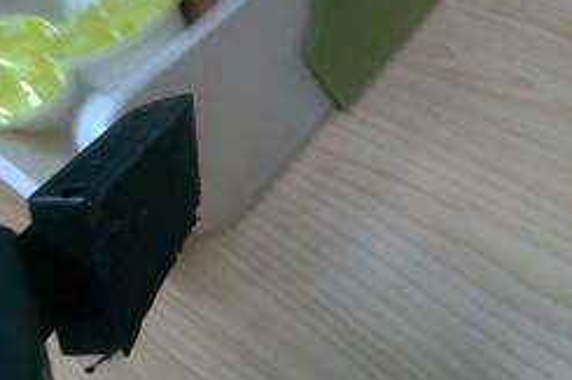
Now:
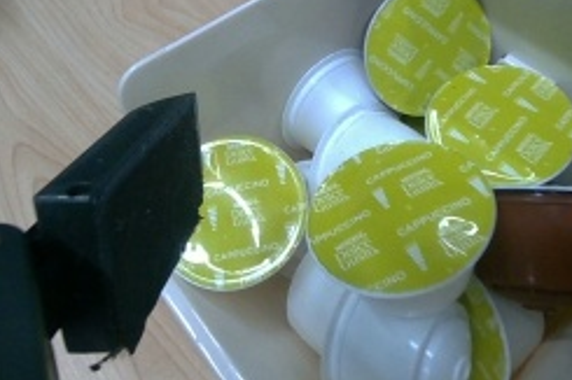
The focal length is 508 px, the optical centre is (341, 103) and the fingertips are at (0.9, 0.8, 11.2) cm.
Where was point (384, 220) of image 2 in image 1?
[102, 24]
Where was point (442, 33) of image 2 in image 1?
out of view
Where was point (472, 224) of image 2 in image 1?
[158, 8]
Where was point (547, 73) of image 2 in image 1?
out of view
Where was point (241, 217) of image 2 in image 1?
[15, 73]
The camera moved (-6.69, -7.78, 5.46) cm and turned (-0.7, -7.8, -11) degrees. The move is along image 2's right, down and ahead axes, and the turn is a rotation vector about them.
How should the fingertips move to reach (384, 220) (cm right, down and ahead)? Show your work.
In image 1: (102, 24)
Lens distortion: small
Without the rotation = (102, 24) rotated by (0.7, 7.8, 11) degrees = (200, -14)
Disparity in y = -14 - 220 = -234 px
Pixels from centre = -14 - 103 = -117 px
Depth = (focal length · move down - pixels from centre · move ahead) / disparity = (508 · (-7.78) - (-117) · 5.46) / (-234) = (-3952.24 - (-638.82)) / (-234) = -3313.42 / (-234) = 14.2 cm
Right of the camera = (x - centre x) · depth / focal length = (384 - 341) · 14.2 / 508 = 1.2 cm
Down from the camera = (y - centre y) · depth / focal length = (220 - 103) · 14.2 / 508 = 3.3 cm
Offset = (right, down, depth) - fingertips = (1.2, 3.3, 14.2) - (0.9, 0.8, 11.2) = (0.3, 2.5, 3.0) cm
Between the fingers? no
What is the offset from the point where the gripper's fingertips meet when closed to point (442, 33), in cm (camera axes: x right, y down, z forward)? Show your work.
In image 1: out of view, so can't triangulate
Depth ≈ 19.4 cm
Right of the camera = (x - centre x) · depth / focal length = (442 - 341) · 19.4 / 508 = 3.9 cm
Down from the camera = (y - centre y) · depth / focal length = (33 - 103) · 19.4 / 508 = -2.7 cm
Offset = (right, down, depth) - fingertips = (3.9, -2.7, 19.4) - (0.9, 0.8, 11.2) = (3.0, -3.5, 8.2) cm
Between the fingers? no
